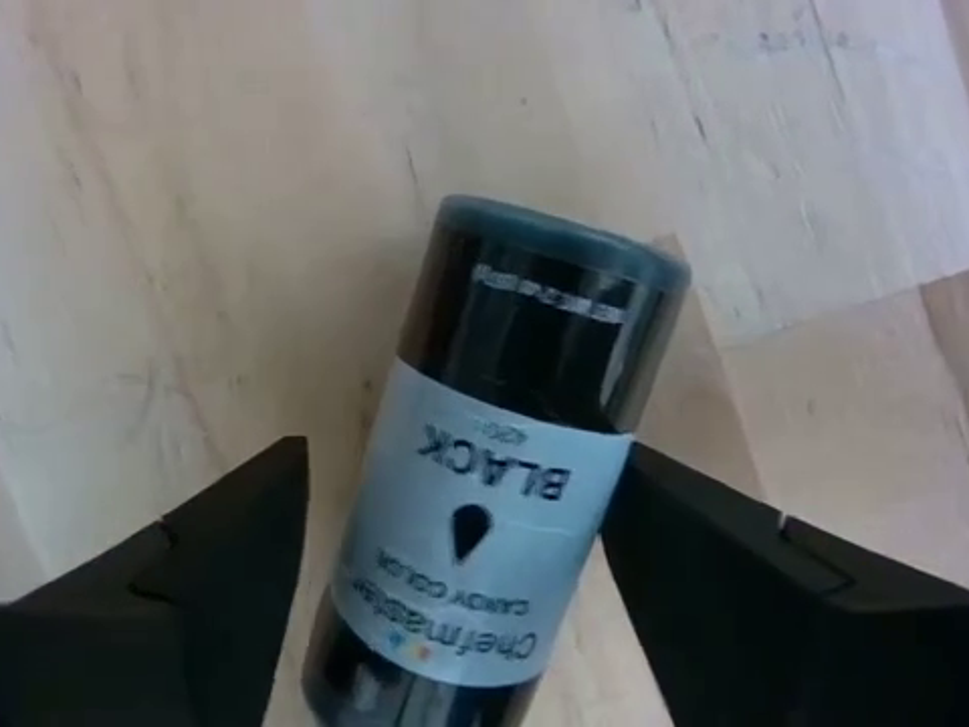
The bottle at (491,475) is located 3.1 centimeters from the end effector's fingertips.
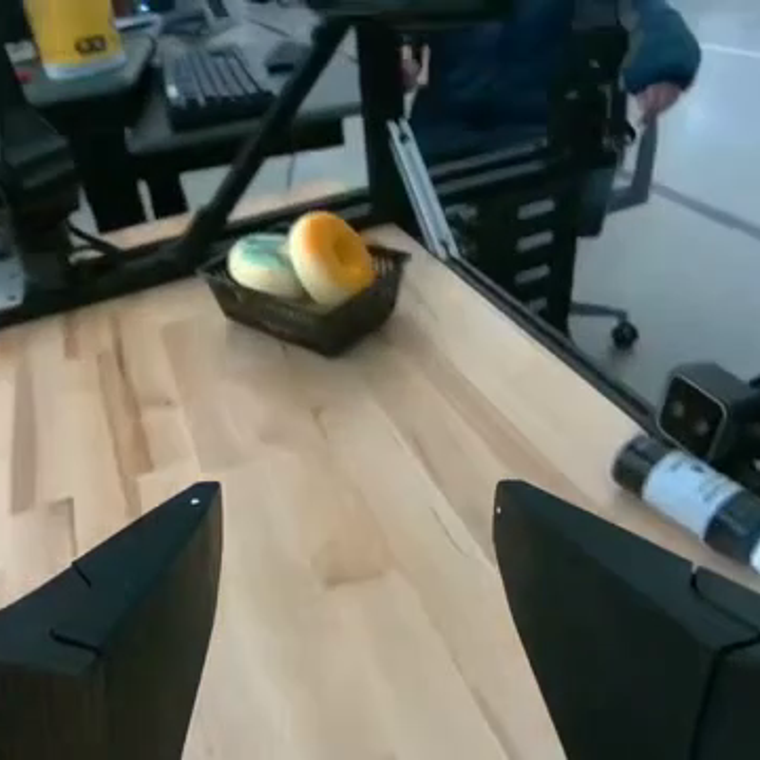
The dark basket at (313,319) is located 42.5 centimeters from the end effector's fingertips.
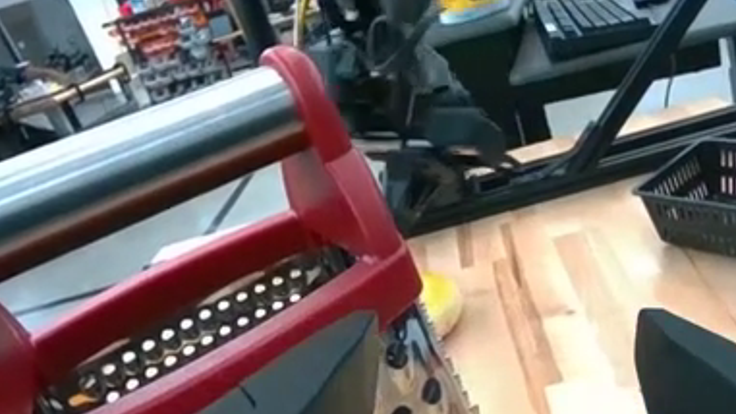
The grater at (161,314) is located 14.2 centimeters from the end effector's fingertips.
